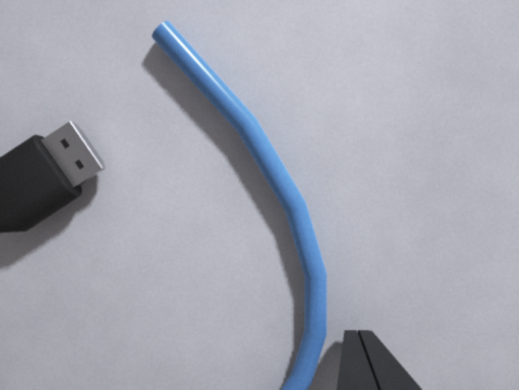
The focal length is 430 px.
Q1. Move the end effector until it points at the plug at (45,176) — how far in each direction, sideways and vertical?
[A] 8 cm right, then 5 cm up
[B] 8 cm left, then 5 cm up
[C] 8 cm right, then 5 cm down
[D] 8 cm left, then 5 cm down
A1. B

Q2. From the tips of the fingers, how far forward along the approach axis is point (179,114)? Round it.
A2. 1 cm

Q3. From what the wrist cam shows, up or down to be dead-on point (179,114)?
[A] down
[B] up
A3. B

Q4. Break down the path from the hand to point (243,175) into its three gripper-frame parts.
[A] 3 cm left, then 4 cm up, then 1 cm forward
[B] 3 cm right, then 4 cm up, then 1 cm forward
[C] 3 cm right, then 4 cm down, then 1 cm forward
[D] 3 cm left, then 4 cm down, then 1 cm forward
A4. A

